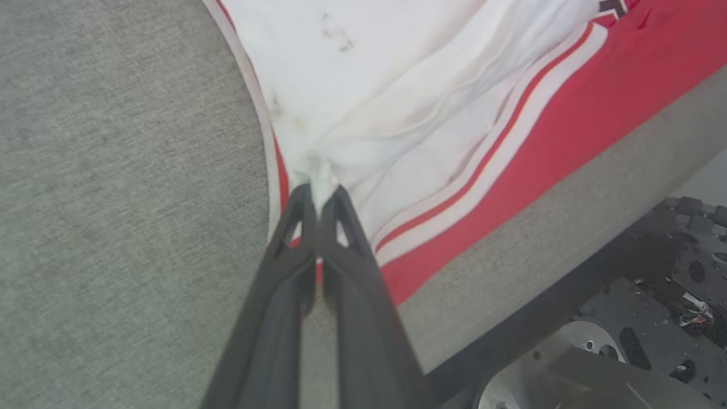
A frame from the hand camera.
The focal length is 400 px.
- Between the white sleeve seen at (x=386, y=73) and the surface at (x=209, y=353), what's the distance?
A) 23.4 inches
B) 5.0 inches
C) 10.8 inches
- B
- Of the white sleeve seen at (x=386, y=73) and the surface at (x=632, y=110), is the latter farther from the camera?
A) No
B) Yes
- B
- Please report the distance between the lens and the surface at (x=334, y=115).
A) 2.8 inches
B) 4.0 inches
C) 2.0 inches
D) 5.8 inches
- D
